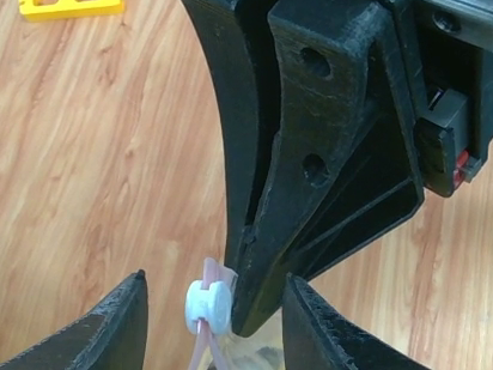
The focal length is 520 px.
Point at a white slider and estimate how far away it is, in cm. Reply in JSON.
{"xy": [208, 302], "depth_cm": 14.6}
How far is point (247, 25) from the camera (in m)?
0.116
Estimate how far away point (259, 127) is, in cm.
13.9
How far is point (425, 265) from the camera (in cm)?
45.1
